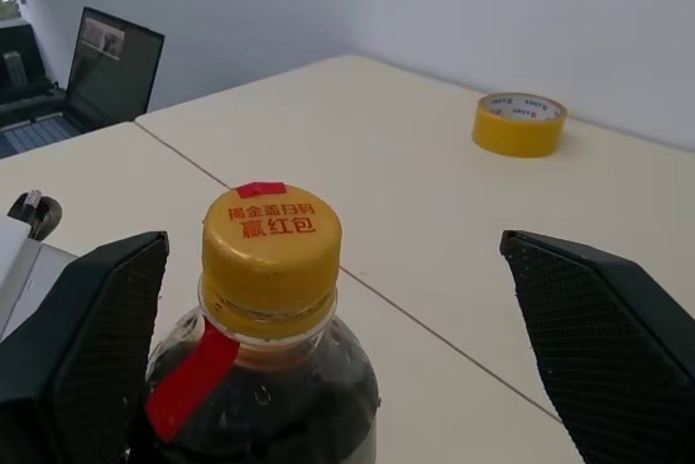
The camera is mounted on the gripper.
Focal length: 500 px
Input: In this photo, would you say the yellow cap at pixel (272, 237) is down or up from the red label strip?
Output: Up
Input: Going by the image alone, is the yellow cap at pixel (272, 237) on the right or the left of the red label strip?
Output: Right
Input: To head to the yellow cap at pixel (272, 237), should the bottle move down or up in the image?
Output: Up
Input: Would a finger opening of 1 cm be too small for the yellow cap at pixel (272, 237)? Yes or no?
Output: Yes
